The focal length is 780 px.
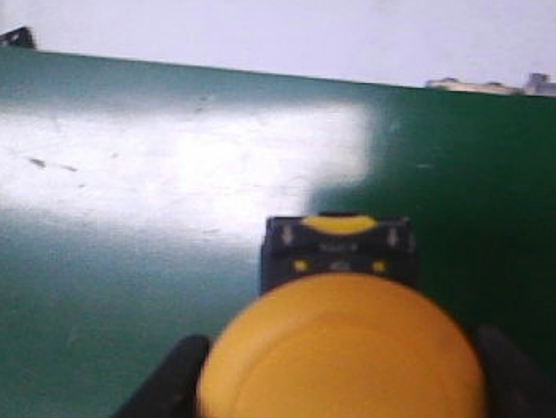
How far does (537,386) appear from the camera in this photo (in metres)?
0.093

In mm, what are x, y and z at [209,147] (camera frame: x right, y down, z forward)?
(-24, -21, 272)

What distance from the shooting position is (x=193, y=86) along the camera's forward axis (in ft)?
0.893

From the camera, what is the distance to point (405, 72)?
13.17 inches

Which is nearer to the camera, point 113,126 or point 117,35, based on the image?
point 113,126

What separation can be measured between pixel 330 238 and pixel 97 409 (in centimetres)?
18.1

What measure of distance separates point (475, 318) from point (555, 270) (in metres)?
0.031

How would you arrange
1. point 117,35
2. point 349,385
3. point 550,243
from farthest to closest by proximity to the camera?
point 117,35 > point 550,243 > point 349,385

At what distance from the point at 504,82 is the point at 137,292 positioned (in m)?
0.176

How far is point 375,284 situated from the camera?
0.105 m

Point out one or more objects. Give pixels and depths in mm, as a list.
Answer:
- green belt [70,294]: 277 mm

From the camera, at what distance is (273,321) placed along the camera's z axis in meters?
0.100

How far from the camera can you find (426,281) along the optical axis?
26.5 cm

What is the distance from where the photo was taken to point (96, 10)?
34.8 centimetres

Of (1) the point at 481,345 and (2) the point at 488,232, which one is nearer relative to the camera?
(1) the point at 481,345

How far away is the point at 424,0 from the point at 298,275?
0.245m

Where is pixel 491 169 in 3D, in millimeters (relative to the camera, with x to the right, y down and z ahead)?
(73, -13, 262)

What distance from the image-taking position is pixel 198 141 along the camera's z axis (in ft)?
0.893
